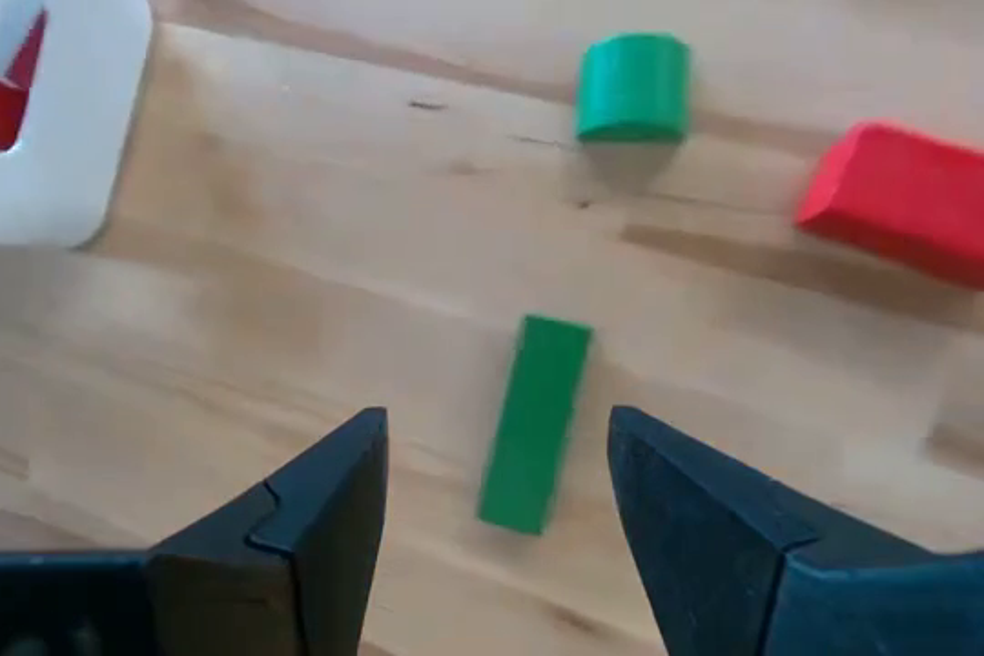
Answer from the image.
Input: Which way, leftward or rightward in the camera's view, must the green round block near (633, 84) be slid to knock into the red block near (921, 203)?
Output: Rightward.
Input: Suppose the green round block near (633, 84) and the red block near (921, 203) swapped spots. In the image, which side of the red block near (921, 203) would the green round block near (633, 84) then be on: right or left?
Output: Right.
